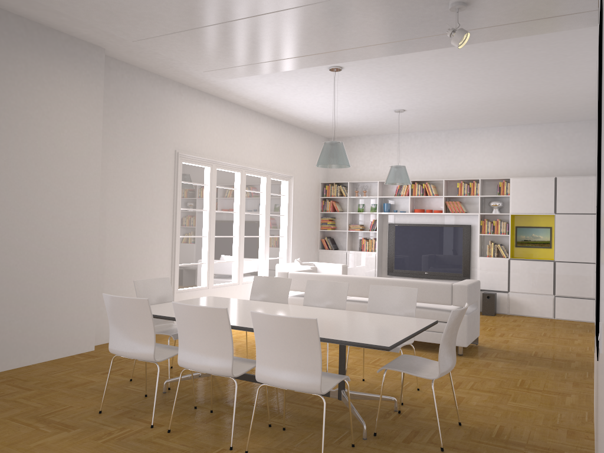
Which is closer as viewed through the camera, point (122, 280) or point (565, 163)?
point (122, 280)

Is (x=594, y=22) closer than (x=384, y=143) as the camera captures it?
Yes

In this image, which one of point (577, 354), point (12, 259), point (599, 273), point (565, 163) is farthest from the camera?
point (565, 163)

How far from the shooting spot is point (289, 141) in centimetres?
1020

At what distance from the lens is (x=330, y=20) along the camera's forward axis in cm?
467

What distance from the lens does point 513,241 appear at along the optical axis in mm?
9717

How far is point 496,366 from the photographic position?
226 inches

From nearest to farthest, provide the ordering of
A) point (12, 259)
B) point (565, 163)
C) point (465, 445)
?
point (465, 445) → point (12, 259) → point (565, 163)

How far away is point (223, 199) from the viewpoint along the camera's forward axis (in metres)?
8.48

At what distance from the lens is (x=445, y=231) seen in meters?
10.2

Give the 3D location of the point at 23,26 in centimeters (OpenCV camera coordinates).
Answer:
(-278, -189, 523)

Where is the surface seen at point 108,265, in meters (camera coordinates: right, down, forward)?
(-2.37, 0.61, 6.40)

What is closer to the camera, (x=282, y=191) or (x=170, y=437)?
(x=170, y=437)

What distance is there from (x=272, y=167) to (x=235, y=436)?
650 cm

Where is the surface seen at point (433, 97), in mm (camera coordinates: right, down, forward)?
(1994, -1793, 7910)

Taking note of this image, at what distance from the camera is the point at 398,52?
5473mm

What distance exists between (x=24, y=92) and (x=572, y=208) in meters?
8.41

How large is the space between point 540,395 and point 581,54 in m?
3.77

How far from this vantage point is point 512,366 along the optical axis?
18.9 feet

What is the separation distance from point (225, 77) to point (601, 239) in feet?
17.0

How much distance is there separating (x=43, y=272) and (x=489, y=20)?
4979 mm

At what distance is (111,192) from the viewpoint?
6434 millimetres

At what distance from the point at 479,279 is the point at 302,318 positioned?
24.2ft
